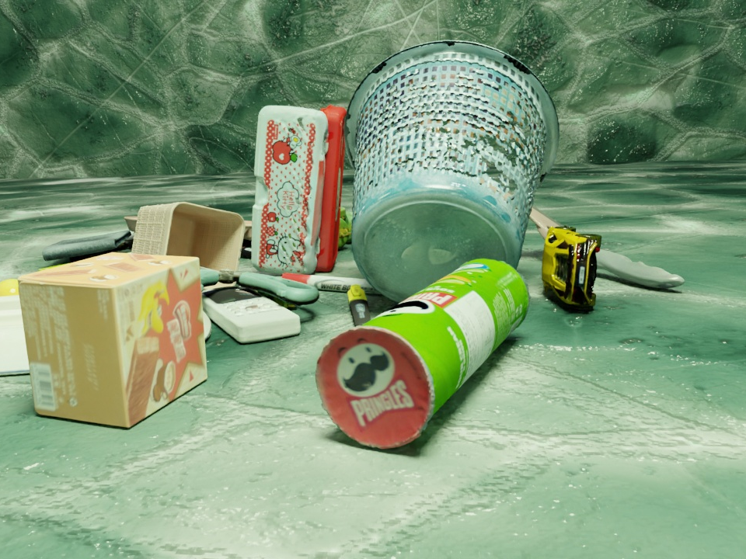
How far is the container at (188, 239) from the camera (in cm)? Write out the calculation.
Opposite edges: (134, 224), (241, 247)
Real span ≈ 12.4 cm
Span in the image = sqrt((241 - 134)^2 + (247 - 224)^2) = 109 px
Focal length ≈ 710 px
Depth = focal length * real span / span in the image = 710 * 12.4 / 109 = 80.8 cm
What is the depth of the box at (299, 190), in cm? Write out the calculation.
Opposite edges: (300, 106), (291, 272)
Real span ≈ 20.2 cm
Span in the image = sqrt((300 - 291)^2 + (272 - 106)^2) = 166 px
Depth = focal length * real span / span in the image = 710 * 20.2 / 166 = 86.4 cm
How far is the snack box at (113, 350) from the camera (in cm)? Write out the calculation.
Opposite edges: (25, 340), (205, 340)
Real span ≈ 12.2 cm
Span in the image = 205 - 25 = 180 px
Depth = focal length * real span / span in the image = 710 * 12.2 / 180 = 48.1 cm
